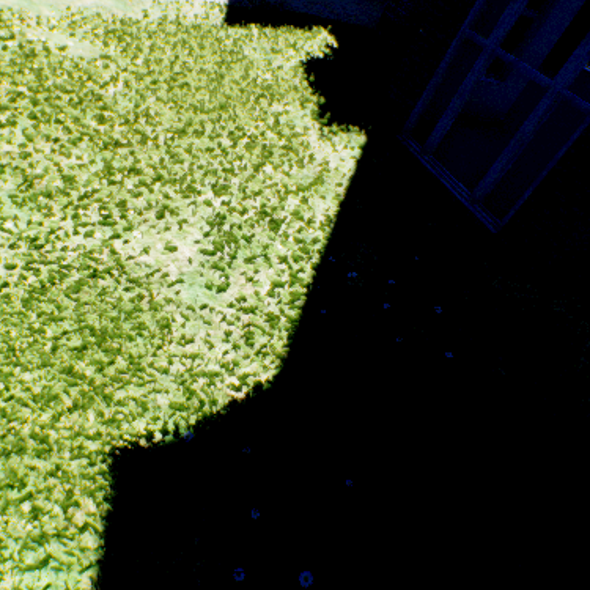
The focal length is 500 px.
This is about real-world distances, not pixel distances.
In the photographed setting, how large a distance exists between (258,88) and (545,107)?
474cm

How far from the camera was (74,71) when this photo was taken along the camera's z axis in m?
7.52

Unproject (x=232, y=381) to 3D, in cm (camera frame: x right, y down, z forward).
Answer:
(-61, 79, 469)

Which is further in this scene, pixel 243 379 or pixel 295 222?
pixel 295 222

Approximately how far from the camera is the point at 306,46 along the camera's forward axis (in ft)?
36.4

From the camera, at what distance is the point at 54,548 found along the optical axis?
332cm

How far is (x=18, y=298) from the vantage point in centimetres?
455

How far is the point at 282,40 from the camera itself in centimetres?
1087

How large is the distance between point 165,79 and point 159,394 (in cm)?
590

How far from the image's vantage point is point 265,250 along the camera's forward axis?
233 inches

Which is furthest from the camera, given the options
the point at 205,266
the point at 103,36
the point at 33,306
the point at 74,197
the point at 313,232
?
the point at 103,36

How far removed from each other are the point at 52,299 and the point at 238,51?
25.4ft

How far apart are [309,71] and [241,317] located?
705 cm

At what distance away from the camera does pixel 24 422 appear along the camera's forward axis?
12.5ft

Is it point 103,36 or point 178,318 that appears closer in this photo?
point 178,318

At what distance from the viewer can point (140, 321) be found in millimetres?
4798

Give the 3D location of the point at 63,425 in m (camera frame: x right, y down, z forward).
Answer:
(-1.87, 1.05, 3.90)

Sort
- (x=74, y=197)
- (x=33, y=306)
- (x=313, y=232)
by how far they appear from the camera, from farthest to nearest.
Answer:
(x=313, y=232)
(x=74, y=197)
(x=33, y=306)

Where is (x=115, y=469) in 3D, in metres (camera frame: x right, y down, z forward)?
(-1.42, 1.36, 3.88)

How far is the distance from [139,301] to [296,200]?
2.91m

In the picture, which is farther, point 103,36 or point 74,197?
point 103,36

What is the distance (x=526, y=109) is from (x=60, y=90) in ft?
36.5

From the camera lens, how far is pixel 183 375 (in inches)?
182
